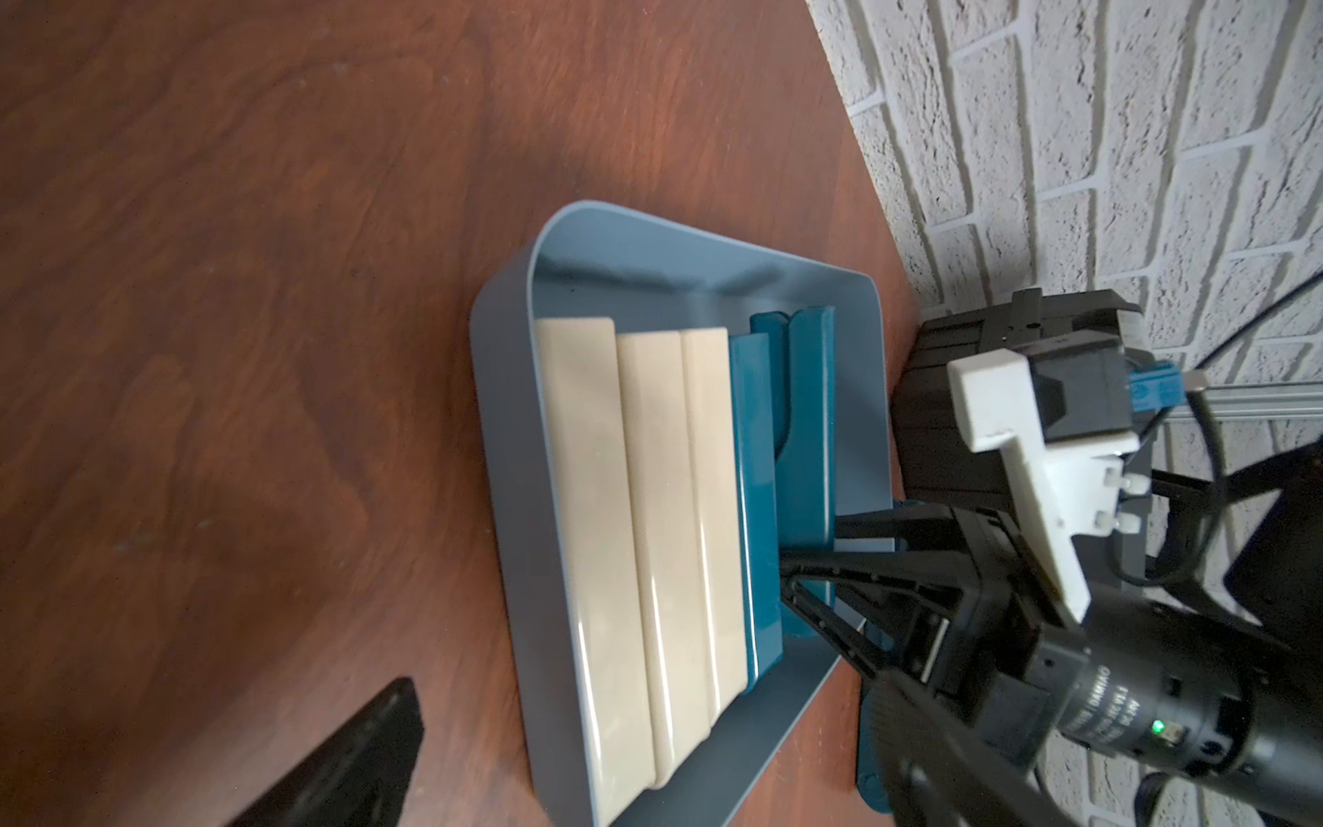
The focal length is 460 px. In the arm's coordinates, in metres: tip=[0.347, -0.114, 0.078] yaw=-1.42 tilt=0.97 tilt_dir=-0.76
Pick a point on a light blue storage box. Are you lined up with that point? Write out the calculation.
Light blue storage box: pixel (501, 444)
Going straight down, the gripper lands at: (554, 639)
Gap right in the image ≈ -0.007 m
Gap up in the image ≈ 0.047 m
Image right, in the arm's axes = (cos(yaw), sin(yaw)) = (cos(-1.42), sin(-1.42)) = (0.150, -0.989)
Image up, in the arm's axes = (-sin(yaw), cos(yaw)) = (0.989, 0.150)
Move = gap right * image right + gap up * image up = -0.007 * (0.150, -0.989) + 0.047 * (0.989, 0.150) = (0.045, 0.014) m
Goal = tip + move = (0.347, -0.114) + (0.045, 0.014) = (0.392, -0.100) m
Length of the move = sqrt(0.045^2 + 0.014^2) = 0.047 m
Lined up (within 0.02 m)? 0.047 >= 0.02, so no
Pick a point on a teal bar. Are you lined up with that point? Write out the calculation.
Teal bar: pixel (809, 430)
Going straight down, the gripper lands at: (554, 639)
Gap right in the image ≈ 0.148 m
Gap up in the image ≈ 0.053 m
Image right, in the arm's axes = (cos(yaw), sin(yaw)) = (cos(-1.42), sin(-1.42)) = (0.150, -0.989)
Image up, in the arm's axes = (-sin(yaw), cos(yaw)) = (0.989, 0.150)
Move = gap right * image right + gap up * image up = 0.148 * (0.150, -0.989) + 0.053 * (0.989, 0.150) = (0.075, -0.138) m
Goal = tip + move = (0.347, -0.114) + (0.075, -0.138) = (0.422, -0.252) m
Length of the move = sqrt(0.075^2 + (-0.138)^2) = 0.157 m
Lined up (within 0.02 m)? 0.157 >= 0.02, so no
